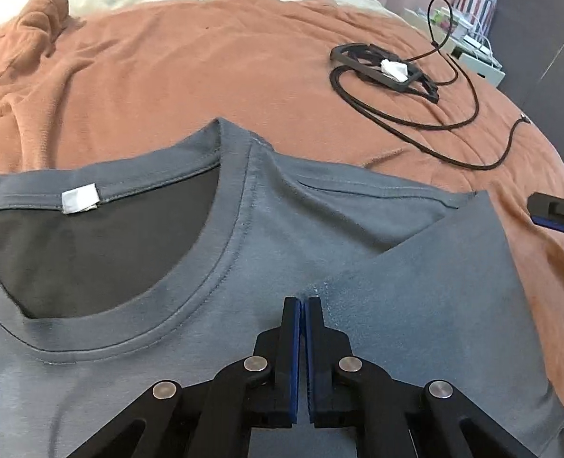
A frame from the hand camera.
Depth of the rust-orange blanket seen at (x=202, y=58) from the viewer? 0.216 m
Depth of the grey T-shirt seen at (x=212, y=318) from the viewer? 0.136 m
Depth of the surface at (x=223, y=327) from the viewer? 0.136 m
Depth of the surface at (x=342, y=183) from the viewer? 0.185 m
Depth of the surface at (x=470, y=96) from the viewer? 0.318 m
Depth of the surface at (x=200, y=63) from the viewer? 0.210 m
